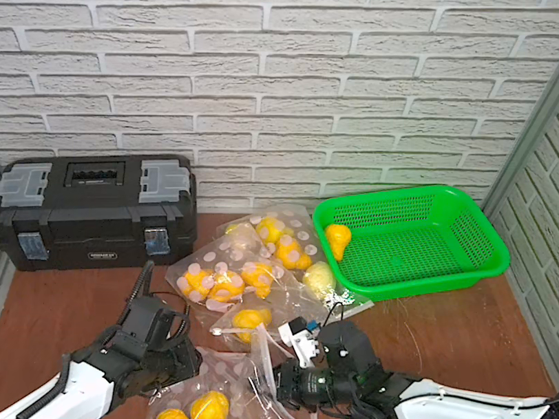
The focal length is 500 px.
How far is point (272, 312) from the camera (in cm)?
103.6
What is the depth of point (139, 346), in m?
0.67
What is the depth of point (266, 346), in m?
0.82
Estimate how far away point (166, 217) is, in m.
0.99
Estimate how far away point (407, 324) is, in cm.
103.5
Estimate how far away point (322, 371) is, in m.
0.76
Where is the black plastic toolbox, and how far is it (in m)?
(96, 211), 0.984 m
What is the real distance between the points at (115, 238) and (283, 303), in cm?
37.1
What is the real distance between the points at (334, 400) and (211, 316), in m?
0.34
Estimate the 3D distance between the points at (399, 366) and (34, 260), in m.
0.78
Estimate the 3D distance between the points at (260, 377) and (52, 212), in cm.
52.0
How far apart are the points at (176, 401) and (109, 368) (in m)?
0.34
